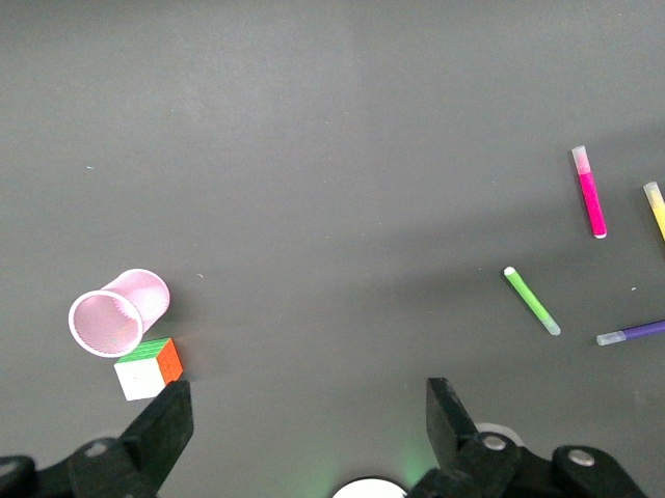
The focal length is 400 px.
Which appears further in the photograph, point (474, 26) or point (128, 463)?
point (474, 26)

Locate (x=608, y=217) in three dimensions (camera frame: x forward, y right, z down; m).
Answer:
(0.555, 0.379, -0.050)

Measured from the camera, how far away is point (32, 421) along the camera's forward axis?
2.121ft

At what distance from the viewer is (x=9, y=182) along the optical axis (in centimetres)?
54.2

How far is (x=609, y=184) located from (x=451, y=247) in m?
0.227

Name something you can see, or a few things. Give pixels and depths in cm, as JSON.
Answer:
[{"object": "pink cup", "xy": [114, 317], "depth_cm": 52.4}]

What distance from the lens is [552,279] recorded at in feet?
1.905

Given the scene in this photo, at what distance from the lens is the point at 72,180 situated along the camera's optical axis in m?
0.542

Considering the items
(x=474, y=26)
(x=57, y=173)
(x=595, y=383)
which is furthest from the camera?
(x=595, y=383)

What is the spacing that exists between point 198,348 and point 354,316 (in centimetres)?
24.2

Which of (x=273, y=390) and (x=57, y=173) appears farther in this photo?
(x=273, y=390)

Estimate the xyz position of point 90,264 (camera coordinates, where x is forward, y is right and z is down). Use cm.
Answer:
(57.4, -35.2, 1.5)

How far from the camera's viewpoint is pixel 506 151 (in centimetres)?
53.2

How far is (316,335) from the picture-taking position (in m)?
0.606

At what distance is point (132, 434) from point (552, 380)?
66.3 centimetres

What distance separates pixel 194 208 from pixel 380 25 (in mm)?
336

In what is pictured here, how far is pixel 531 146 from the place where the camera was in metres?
0.529

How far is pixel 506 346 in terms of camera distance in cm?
61.0
